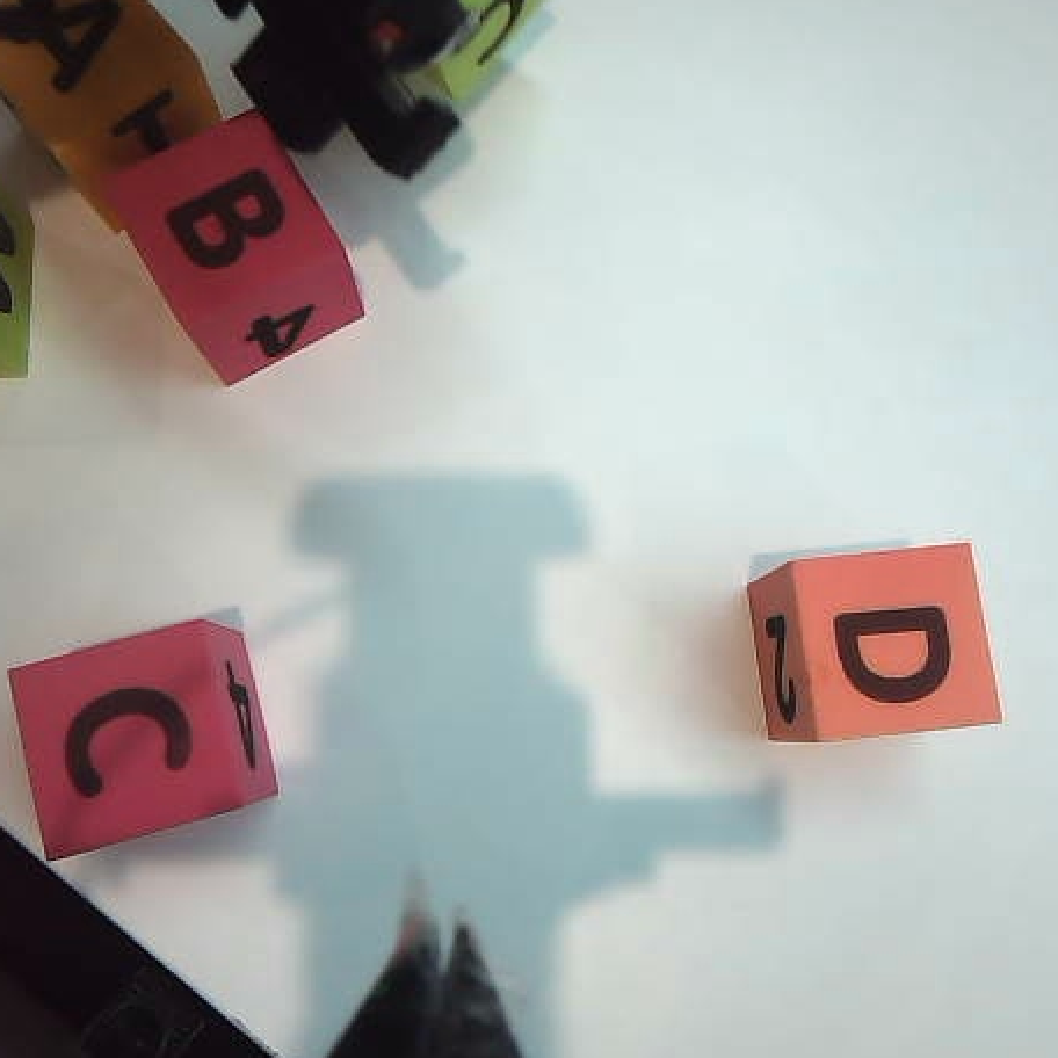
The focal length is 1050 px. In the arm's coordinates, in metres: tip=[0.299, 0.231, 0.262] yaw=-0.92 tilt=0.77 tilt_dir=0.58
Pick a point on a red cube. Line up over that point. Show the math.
Red cube: at (240, 249)
Spot straight below the gripper: (467, 825)
Gap right in the picture ≈ -0.069 m
Gap up in the picture ≈ 0.160 m
Picture right, in the arm's axes = (cos(yaw), sin(yaw)) = (cos(-0.92), sin(-0.92)) = (0.606, -0.796)
Picture up, in the arm's axes = (-sin(yaw), cos(yaw)) = (0.796, 0.606)
Move = gap right × picture right + gap up × picture up = -0.069 × (0.606, -0.796) + 0.160 × (0.796, 0.606) = (0.086, 0.152) m
Goal = tip + move = (0.299, 0.231) + (0.086, 0.152) = (0.385, 0.383) m
Length of the move = √(0.086² + 0.152²) = 0.175 m
Lined up already (within 0.02 m)? 0.175 ≥ 0.02, so no
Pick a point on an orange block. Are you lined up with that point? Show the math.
Orange block: at (868, 639)
Spot straight below the gripper: (467, 825)
Gap right in the picture ≈ 0.109 m
Gap up in the picture ≈ 0.054 m
Picture right, in the arm's axes = (cos(yaw), sin(yaw)) = (cos(-0.92), sin(-0.92)) = (0.606, -0.796)
Picture up, in the arm's axes = (-sin(yaw), cos(yaw)) = (0.796, 0.606)
Move = gap right × picture right + gap up × picture up = 0.109 × (0.606, -0.796) + 0.054 × (0.796, 0.606) = (0.109, -0.054) m
Goal = tip + move = (0.299, 0.231) + (0.109, -0.054) = (0.408, 0.177) m
Length of the move = √(0.109² + (-0.054)²) = 0.122 m
Lined up (within 0.02 m)? 0.122 ≥ 0.02, so no
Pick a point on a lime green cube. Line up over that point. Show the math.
Lime green cube: at (483, 56)
Spot straight below the gripper: (467, 825)
Gap right in the picture ≈ -0.002 m
Gap up in the picture ≈ 0.249 m
Picture right, in the arm's axes = (cos(yaw), sin(yaw)) = (cos(-0.92), sin(-0.92)) = (0.606, -0.796)
Picture up, in the arm's axes = (-sin(yaw), cos(yaw)) = (0.796, 0.606)
Move = gap right × picture right + gap up × picture up = -0.002 × (0.606, -0.796) + 0.249 × (0.796, 0.606) = (0.197, 0.152) m
Goal = tip + move = (0.299, 0.231) + (0.197, 0.152) = (0.496, 0.383) m
Length of the move = √(0.197² + 0.152²) = 0.249 m
Lined up already (within 0.02 m)? 0.249 ≥ 0.02, so no
